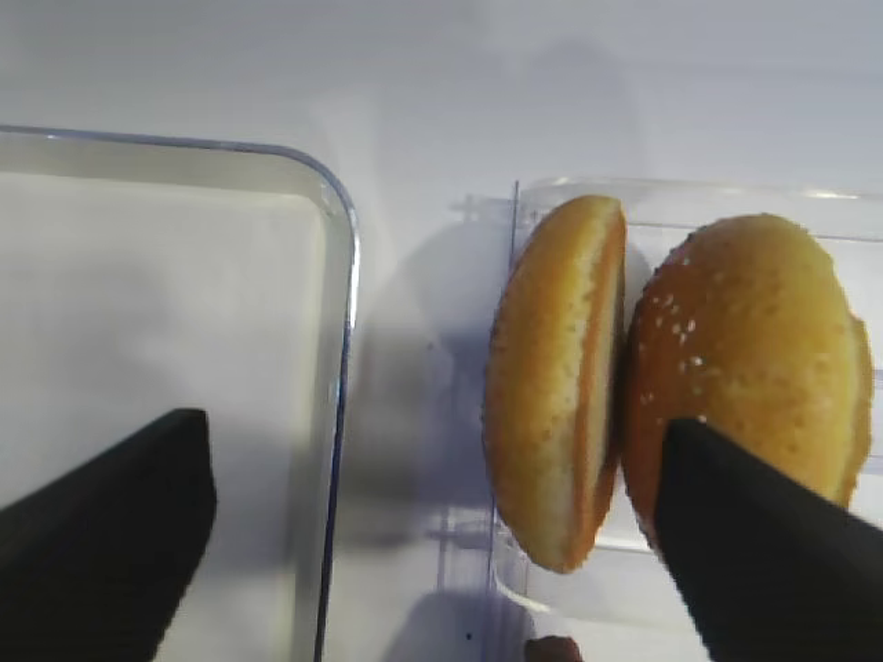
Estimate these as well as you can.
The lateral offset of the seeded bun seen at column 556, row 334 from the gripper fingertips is 2.4 cm to the right.
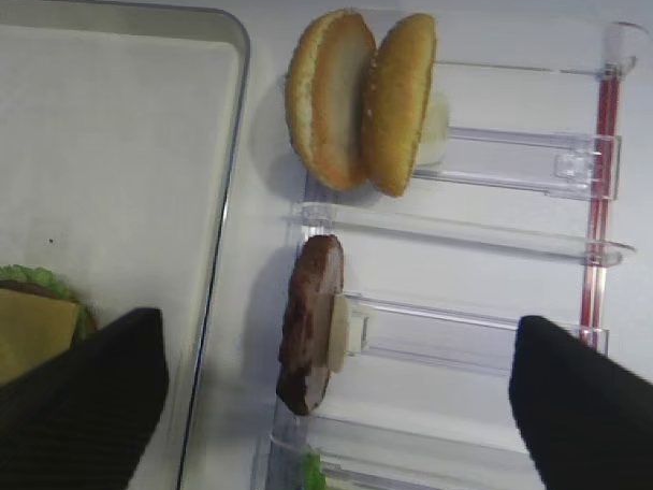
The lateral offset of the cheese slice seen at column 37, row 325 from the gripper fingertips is 17.4 cm to the left.
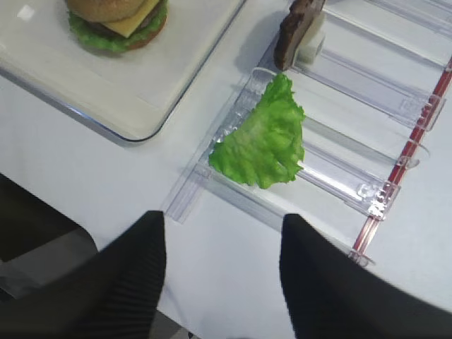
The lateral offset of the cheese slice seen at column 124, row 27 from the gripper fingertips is 10.0 cm to the left.
